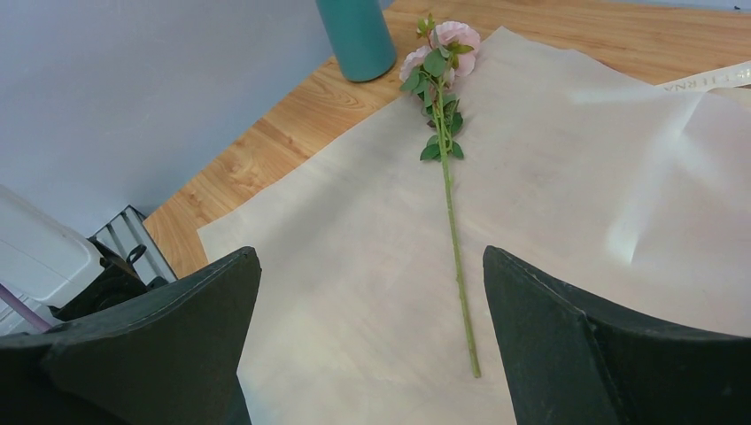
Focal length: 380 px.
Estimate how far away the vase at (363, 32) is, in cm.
58.3
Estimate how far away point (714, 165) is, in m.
0.348
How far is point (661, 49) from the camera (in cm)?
46.7
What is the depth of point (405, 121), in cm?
54.6
